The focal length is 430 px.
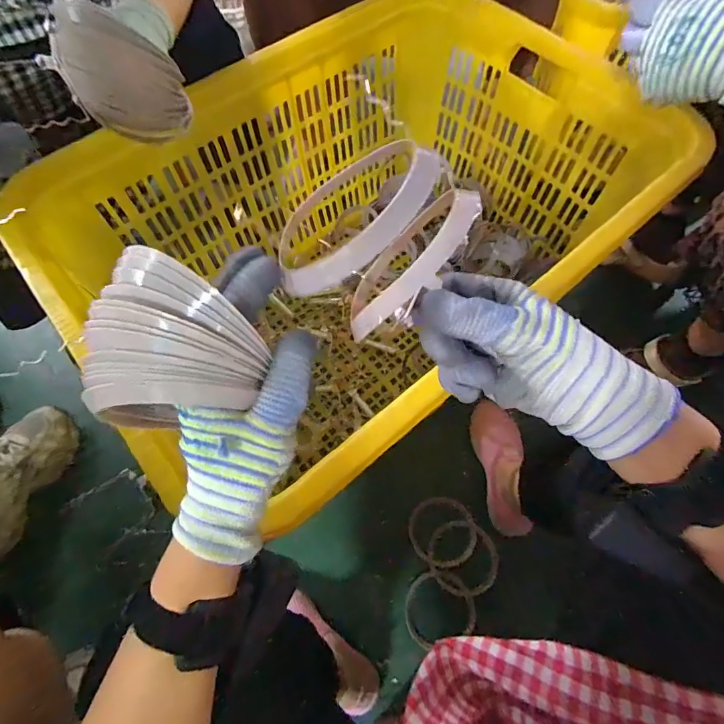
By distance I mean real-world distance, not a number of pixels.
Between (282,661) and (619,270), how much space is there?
0.96 metres

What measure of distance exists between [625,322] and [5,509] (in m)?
1.26

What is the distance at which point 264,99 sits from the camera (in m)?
0.71

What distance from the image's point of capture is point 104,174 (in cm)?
62.5

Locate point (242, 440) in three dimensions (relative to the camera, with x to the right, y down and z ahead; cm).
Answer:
(-6.3, 4.1, 22.6)

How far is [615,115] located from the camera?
670 mm

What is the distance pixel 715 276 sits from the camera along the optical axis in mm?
497

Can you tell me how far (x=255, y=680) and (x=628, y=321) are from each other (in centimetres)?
97.2

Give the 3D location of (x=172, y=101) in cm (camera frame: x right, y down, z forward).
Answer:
(-20.4, -28.1, 46.4)

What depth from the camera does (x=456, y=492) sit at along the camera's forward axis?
76.6 centimetres

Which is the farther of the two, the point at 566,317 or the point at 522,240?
the point at 522,240

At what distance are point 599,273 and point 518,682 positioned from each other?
85.0 cm

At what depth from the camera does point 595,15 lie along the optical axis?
2.462 ft

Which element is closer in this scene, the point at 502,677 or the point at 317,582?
the point at 502,677

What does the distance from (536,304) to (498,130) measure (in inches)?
29.60

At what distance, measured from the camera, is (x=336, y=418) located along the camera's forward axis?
0.81m

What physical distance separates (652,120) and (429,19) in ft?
1.39

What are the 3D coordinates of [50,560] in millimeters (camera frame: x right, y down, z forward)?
(-570, 363, 786)

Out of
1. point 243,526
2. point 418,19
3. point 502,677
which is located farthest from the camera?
point 418,19

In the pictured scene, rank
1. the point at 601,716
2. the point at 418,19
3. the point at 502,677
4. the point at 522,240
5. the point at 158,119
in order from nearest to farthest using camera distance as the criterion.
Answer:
the point at 601,716 → the point at 502,677 → the point at 158,119 → the point at 418,19 → the point at 522,240

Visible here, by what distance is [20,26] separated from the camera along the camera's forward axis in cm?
59.1

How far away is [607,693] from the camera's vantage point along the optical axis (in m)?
0.33
